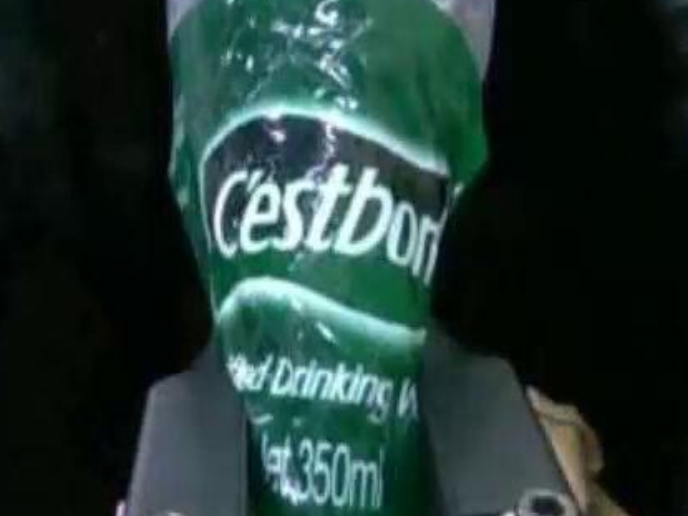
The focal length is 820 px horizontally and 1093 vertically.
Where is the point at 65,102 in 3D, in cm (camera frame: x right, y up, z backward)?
(-9.5, 4.0, -26.9)

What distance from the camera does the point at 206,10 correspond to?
0.390 ft

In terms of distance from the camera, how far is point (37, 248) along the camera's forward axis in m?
0.278

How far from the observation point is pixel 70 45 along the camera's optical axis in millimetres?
264

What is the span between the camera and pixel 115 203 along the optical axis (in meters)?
0.286

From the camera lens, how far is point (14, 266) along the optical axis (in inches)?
10.80

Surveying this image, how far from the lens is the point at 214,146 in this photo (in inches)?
4.60

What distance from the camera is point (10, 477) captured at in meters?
0.278

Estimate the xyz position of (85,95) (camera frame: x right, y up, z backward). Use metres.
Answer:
(-0.088, 0.041, -0.271)

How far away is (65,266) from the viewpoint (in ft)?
0.935

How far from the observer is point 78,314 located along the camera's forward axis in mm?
291
